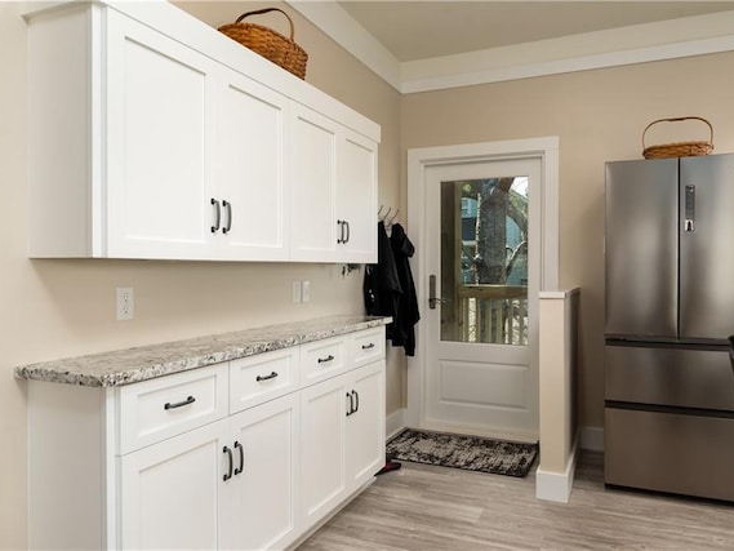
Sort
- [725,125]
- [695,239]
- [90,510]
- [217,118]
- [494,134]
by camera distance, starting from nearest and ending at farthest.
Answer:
[90,510] → [217,118] → [695,239] → [725,125] → [494,134]

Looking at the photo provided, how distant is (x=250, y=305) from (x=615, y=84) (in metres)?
2.92

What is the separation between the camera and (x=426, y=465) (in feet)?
11.9

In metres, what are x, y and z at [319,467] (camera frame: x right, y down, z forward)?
(-0.22, 0.87, 2.55)

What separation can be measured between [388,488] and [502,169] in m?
2.43

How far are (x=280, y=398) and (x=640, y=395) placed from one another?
6.84 feet

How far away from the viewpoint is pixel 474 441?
409cm

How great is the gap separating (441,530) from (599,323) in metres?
1.93

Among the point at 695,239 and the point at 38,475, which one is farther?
the point at 695,239

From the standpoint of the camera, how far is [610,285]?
3.17 meters

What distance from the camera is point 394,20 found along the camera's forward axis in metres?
3.68

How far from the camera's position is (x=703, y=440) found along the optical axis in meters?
3.01

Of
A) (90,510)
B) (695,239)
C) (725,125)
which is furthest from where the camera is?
(725,125)

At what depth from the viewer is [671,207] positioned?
3030 millimetres

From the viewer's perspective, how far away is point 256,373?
2.12 meters

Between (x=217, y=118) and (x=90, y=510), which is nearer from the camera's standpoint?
(x=90, y=510)

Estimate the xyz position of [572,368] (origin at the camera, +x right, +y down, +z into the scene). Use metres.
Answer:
(1.31, 0.59, 3.56)

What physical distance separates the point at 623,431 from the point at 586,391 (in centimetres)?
79

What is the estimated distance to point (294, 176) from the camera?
8.30 ft

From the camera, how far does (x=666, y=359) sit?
3071mm

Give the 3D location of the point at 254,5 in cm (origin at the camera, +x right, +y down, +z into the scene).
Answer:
(-55, -131, 275)

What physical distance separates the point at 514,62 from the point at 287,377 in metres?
3.01

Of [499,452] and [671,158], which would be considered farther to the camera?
[499,452]
